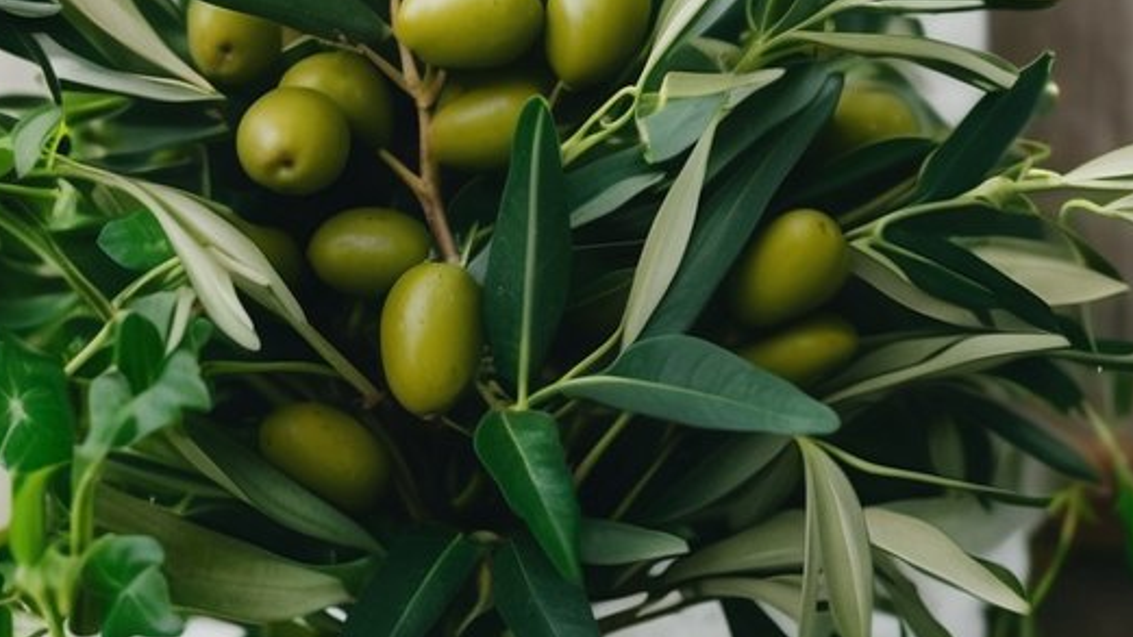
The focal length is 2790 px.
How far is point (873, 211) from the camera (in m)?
0.53
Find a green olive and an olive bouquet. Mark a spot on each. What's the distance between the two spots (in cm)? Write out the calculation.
Green olive: pixel (429, 338), depth ~ 49.0 cm
Olive bouquet: pixel (444, 348), depth ~ 49.0 cm
Offset across the image ~ 0.3 cm
Depth offset = 49.0 - 49.0 = 0.0 cm
Straight-line distance = sqrt(offset across the image**2 + depth offset**2) = sqrt(0.3**2 + 0.0**2) = 0.3 cm
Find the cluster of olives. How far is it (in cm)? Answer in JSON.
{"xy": [466, 107], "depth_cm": 51.4}
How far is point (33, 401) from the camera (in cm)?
48.0
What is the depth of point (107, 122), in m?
0.55
